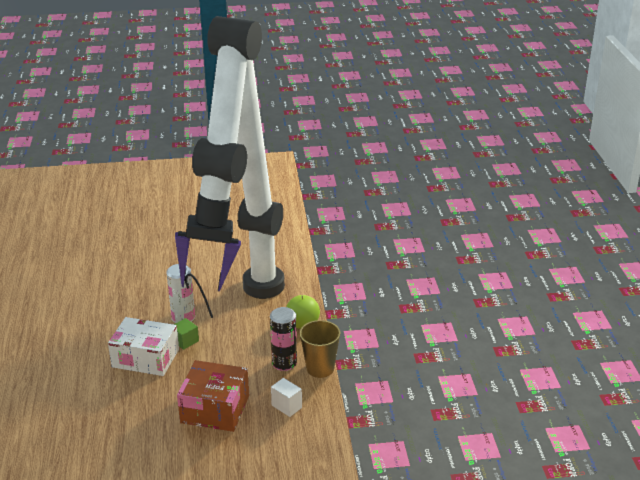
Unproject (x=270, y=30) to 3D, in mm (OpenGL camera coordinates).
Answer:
(-304, 1285, -6014)

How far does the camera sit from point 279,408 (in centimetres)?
194.8

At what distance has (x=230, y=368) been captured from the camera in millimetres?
1944

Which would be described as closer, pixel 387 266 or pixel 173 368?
pixel 173 368

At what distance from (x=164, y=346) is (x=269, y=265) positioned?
0.338 meters

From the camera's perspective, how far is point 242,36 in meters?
1.837

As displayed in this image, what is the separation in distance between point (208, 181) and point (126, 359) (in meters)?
0.451

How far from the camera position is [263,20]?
6.156 m

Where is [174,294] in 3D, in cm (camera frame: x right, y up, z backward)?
(-31.7, -11.9, -213.3)

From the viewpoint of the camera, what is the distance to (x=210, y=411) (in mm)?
1885

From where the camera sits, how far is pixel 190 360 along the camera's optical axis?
2.081 m

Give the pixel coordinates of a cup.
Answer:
(320, 347)

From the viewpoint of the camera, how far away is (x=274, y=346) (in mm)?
2017

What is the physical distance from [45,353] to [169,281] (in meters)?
0.305

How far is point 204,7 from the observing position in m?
4.064

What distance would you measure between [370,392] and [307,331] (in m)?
1.305

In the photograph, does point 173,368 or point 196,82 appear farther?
point 196,82

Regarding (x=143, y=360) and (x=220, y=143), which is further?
(x=143, y=360)
